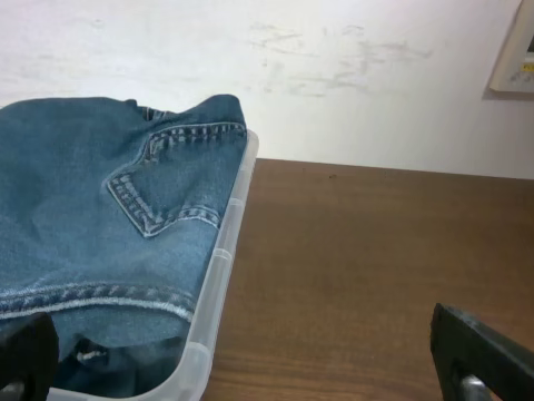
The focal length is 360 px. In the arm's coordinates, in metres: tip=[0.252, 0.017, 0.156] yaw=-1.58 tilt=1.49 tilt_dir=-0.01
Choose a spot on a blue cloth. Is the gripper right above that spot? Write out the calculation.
Blue cloth: at (57, 221)
Going straight down, the gripper lands: below the picture
Offset right in the picture ~ -0.101 m
Offset up in the picture ~ 0.117 m
Picture right, in the arm's axes = (cos(yaw), sin(yaw)) = (cos(-1.58), sin(-1.58)) = (-0.009, -1.000)
Picture up, in the arm's axes = (-sin(yaw), cos(yaw)) = (1.000, -0.009)
Move = offset right * picture right + offset up * picture up = -0.101 * (-0.009, -1.000) + 0.117 * (1.000, -0.009) = (0.118, 0.100) m
Goal = tip + move = (0.252, 0.017) + (0.118, 0.100) = (0.370, 0.117) m
Distance to move = sqrt(0.118**2 + 0.100**2) = 0.155 m
Lined up (within 0.02 m)? 0.155 >= 0.02, so no
